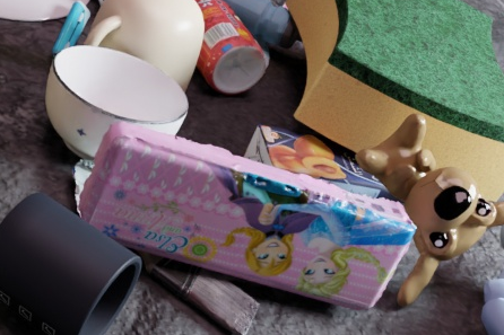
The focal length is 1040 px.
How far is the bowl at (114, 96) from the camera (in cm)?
82.1
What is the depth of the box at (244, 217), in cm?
75.3
